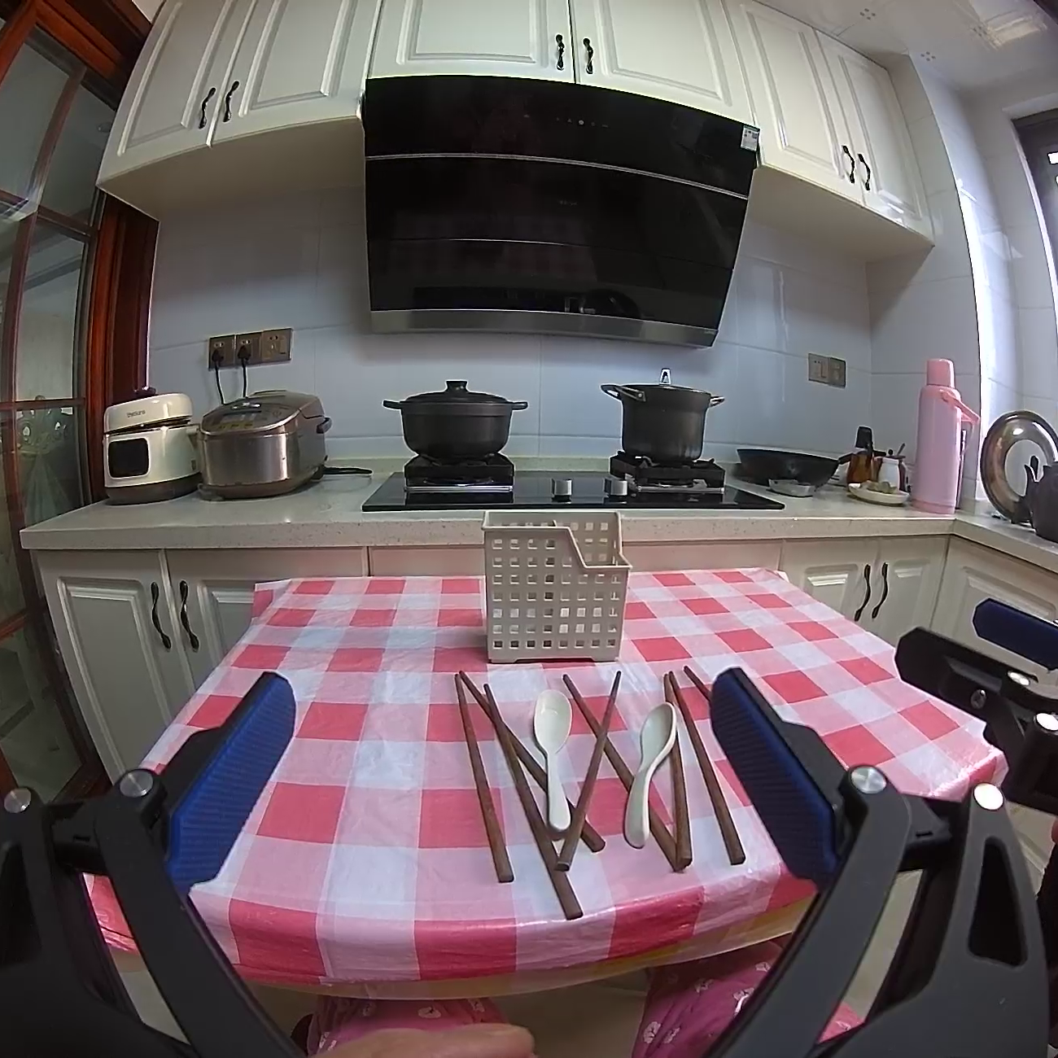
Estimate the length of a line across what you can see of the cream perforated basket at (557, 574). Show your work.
Real span ≈ 14.0 cm
Edge pixels: (486, 586), (626, 584)
Span in the image = √((626 − 486)² + (586 − 584)²) = 140 px
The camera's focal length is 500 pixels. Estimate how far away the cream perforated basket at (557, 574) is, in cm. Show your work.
Distance = focal length × real span / span in the image = 500 × 14.0 / 140 = 50.0 cm
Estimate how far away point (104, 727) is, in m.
0.819
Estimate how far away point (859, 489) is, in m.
1.040
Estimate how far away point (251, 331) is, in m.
1.184
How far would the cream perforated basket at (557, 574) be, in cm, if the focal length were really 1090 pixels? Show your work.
Distance = focal length × real span / span in the image = 1090 × 14.0 / 140 = 109.0 cm
